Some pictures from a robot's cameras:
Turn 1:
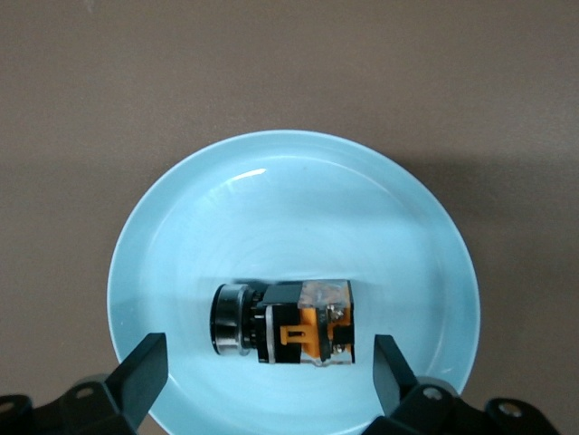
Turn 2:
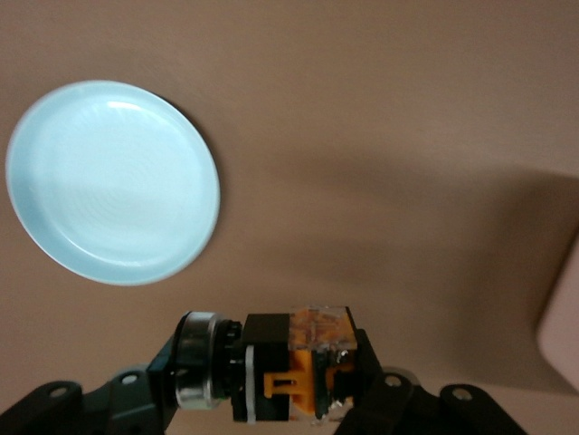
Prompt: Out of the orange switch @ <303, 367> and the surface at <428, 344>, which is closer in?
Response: The orange switch @ <303, 367> is the nearer one.

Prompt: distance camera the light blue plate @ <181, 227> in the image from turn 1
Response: Depth: 7.2 inches.

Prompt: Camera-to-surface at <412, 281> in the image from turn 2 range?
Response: Roughly 14.9 inches from the viewpoint.

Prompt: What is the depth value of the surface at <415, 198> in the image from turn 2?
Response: About 13.9 inches from the camera.

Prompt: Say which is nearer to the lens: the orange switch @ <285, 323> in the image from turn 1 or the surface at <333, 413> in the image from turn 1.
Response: It looks like the orange switch @ <285, 323> in the image from turn 1 is nearer.

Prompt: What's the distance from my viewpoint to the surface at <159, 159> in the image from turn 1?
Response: About 7.3 inches from the camera.

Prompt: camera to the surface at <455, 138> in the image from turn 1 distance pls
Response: The camera is 6.7 inches from the surface at <455, 138> in the image from turn 1.

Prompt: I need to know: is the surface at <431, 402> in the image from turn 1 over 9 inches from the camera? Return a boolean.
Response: False

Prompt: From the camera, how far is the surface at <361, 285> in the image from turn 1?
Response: Looks like 7.1 inches.

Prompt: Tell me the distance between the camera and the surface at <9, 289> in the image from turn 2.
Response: The surface at <9, 289> in the image from turn 2 sits about 13.8 inches away.

